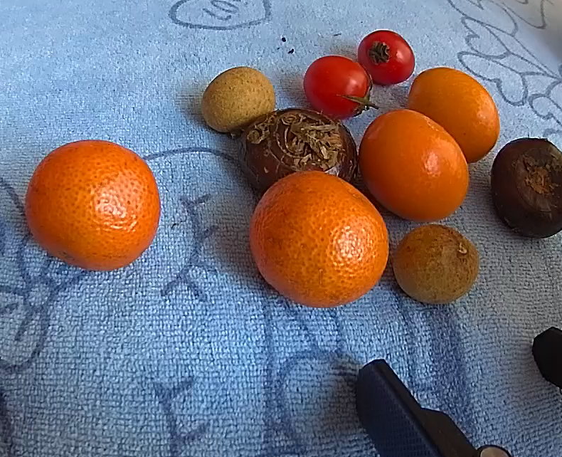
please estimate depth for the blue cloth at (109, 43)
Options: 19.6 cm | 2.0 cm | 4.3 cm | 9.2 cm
19.6 cm
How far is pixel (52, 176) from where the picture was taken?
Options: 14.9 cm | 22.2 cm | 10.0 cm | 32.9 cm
10.0 cm
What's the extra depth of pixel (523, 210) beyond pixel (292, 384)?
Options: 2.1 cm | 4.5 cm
4.5 cm
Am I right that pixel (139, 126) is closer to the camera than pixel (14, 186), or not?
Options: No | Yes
No
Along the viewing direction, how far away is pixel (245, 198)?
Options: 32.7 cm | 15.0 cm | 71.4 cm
15.0 cm
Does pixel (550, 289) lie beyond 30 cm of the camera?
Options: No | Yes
No
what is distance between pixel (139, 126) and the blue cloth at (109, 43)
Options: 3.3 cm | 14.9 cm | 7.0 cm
7.0 cm
